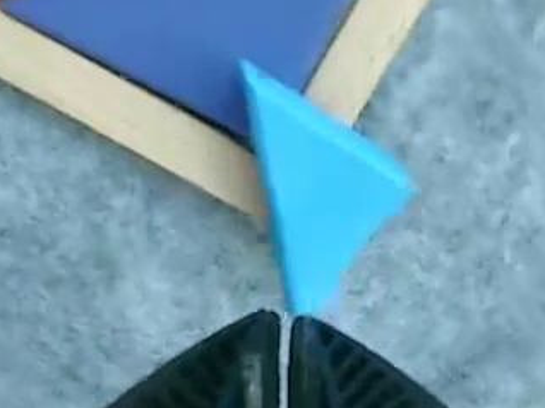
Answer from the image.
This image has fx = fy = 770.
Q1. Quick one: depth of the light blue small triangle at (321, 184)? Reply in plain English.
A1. Roughly 4.8 inches from the viewpoint.

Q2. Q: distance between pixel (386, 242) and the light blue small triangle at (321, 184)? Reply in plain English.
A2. ~1.0 inches

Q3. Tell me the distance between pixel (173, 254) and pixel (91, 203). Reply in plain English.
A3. 0.7 inches

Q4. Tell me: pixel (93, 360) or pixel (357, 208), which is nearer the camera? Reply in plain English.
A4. Should be pixel (357, 208).

